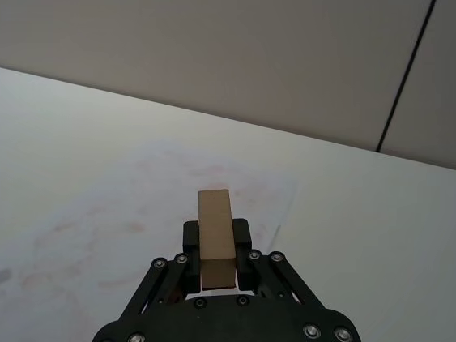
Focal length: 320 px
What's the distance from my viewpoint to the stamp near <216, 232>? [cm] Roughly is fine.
17 centimetres
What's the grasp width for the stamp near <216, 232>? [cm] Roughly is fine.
2 centimetres
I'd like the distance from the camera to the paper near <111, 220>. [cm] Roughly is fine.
31 centimetres
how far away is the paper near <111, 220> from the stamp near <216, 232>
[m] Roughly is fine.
0.17 metres
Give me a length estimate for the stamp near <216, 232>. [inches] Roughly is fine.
2 inches
